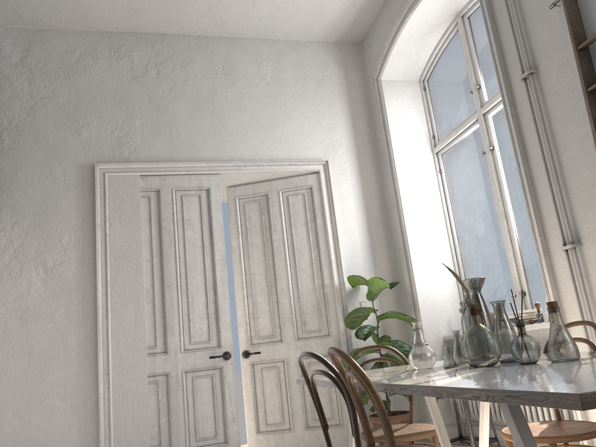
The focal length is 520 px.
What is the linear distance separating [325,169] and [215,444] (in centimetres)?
296

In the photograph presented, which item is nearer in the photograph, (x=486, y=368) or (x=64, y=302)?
(x=486, y=368)

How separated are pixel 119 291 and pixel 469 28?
410 centimetres

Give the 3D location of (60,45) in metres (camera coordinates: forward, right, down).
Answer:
(5.28, -2.43, -1.86)

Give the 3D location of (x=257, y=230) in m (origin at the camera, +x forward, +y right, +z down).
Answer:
(5.59, -0.44, 0.03)

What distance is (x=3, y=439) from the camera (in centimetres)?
427

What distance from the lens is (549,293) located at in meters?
3.31

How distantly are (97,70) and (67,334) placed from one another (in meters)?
2.66

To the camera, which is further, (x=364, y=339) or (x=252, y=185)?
(x=252, y=185)

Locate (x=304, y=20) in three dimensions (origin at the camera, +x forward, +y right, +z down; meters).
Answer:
(5.63, 0.07, -2.27)

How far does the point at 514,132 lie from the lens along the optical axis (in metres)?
3.57

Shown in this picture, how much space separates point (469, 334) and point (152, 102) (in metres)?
4.32

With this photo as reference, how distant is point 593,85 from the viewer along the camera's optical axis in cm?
279

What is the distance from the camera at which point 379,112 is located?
222 inches

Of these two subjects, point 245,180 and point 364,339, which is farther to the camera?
point 245,180

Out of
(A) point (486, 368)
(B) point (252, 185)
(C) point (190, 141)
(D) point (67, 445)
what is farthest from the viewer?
(B) point (252, 185)

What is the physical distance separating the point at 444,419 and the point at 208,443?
85.9 inches

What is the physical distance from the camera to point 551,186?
10.5 feet

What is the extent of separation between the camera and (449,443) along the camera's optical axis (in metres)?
2.45

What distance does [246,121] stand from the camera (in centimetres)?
554

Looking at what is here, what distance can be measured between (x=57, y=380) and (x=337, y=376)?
3.39 m

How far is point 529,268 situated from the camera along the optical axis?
423cm

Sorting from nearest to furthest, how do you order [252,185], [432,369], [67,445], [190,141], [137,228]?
[432,369] < [67,445] < [137,228] < [190,141] < [252,185]
